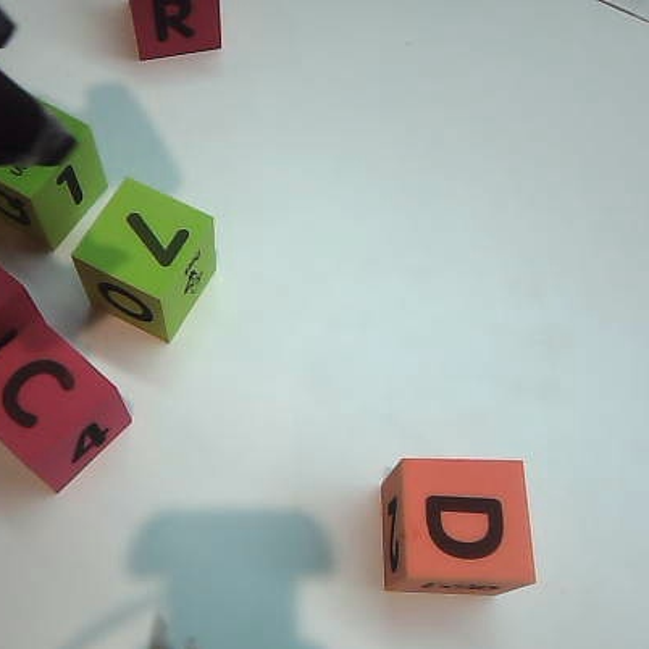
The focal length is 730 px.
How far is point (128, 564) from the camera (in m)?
0.34
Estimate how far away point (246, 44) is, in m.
0.46
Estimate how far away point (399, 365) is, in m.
0.38
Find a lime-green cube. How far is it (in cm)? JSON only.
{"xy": [146, 257], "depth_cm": 34.4}
